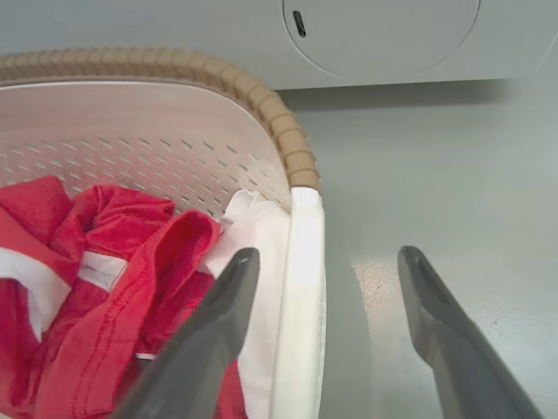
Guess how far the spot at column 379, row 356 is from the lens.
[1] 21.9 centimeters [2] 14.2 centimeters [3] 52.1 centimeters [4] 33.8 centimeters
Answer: 1
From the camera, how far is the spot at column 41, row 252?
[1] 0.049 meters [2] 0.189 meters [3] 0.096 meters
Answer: 2
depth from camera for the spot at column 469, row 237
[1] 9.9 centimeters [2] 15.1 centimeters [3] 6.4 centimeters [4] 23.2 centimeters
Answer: 4
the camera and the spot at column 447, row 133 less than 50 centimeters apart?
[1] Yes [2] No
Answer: 1
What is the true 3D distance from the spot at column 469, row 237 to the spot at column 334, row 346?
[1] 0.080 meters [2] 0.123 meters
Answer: 2
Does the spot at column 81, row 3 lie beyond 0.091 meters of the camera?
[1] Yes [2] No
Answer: 1
